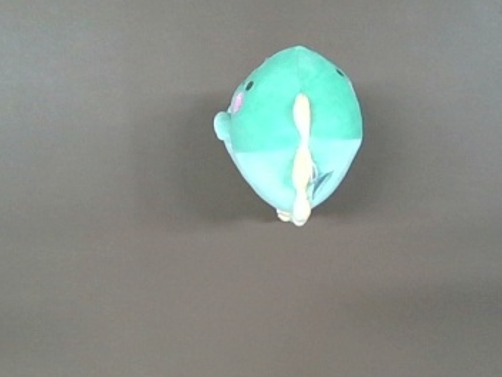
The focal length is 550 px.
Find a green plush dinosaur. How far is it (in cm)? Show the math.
Pixel: (288, 129)
Edge pixels: (247, 179), (347, 79)
Apparent span = sqrt((347 - 247)^2 + (179 - 79)^2) = 141 px
Real span ≈ 10.8 cm
Depth = focal length * real span / apparent span = 550 * 10.8 / 141 = 42.1 cm
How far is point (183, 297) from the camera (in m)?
0.603
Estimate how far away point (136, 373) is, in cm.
61.8
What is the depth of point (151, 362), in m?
0.615
